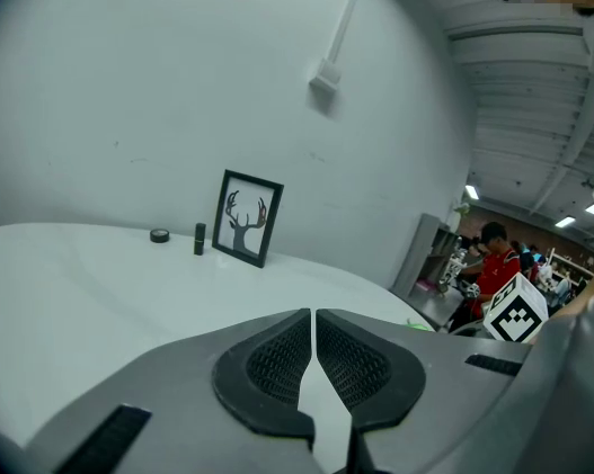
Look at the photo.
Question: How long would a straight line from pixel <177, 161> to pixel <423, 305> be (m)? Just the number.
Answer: 1.496

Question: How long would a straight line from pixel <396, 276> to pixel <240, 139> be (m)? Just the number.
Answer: 1.250

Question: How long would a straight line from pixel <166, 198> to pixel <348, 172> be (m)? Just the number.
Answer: 0.608

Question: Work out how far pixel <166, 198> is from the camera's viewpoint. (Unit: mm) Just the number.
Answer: 392

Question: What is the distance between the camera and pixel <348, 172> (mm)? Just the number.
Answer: 607

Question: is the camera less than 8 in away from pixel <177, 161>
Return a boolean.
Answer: False

